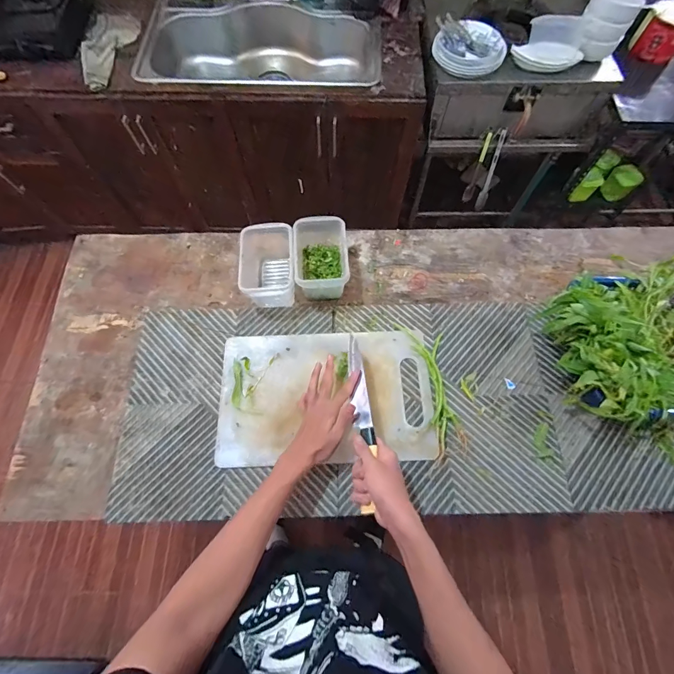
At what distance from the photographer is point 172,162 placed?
141.5cm

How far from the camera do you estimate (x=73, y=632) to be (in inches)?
51.30

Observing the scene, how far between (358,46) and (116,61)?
87.3 centimetres

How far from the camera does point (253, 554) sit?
47.6 centimetres

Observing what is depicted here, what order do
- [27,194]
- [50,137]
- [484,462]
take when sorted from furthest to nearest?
[27,194]
[50,137]
[484,462]

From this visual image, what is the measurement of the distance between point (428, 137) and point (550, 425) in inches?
43.86

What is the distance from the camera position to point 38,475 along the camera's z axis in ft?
2.10

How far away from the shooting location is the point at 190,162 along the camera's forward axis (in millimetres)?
1430

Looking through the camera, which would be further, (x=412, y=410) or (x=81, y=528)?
(x=81, y=528)

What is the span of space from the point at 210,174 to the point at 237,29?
56.7 centimetres

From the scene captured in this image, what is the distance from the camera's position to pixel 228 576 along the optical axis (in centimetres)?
44.5

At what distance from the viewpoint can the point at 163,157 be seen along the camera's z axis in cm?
139.0

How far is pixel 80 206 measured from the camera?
66.76 inches

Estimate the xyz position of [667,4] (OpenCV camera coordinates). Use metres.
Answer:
(1.073, -1.079, 1.149)

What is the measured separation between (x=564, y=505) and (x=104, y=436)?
0.83 m

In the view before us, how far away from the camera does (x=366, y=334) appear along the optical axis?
2.302 ft

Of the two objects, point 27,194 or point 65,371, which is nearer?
point 65,371

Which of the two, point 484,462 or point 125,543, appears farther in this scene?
point 125,543

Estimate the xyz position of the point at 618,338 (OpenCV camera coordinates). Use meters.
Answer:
(0.446, 0.002, 0.560)

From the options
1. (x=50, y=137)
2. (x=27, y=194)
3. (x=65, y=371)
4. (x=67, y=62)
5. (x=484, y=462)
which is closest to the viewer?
(x=484, y=462)

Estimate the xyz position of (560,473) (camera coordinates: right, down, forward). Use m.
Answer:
(0.392, 0.239, 0.619)

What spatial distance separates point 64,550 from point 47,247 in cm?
144.1

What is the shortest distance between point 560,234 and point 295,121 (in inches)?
37.47
